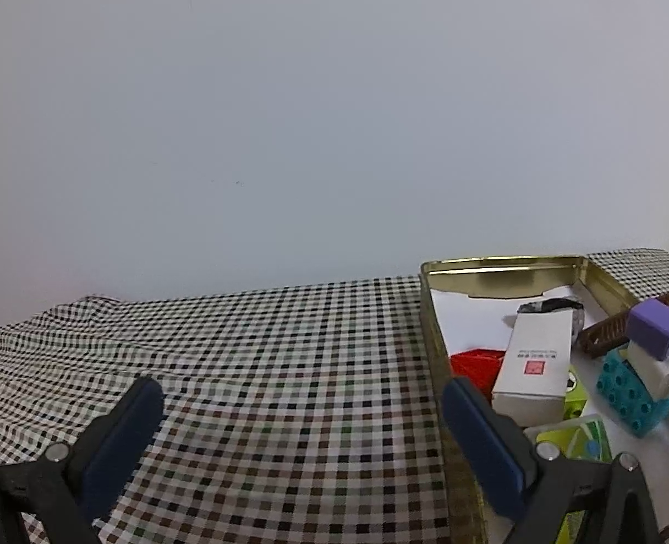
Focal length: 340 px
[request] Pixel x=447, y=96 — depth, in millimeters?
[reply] 334 mm.
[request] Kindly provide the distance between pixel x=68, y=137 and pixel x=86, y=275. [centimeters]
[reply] 21.0 cm.
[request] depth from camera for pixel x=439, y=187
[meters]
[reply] 0.377 m.
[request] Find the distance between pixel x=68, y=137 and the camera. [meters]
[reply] 0.330 m.
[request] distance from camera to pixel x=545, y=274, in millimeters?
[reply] 311 mm.
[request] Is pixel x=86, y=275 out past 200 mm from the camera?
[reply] Yes.
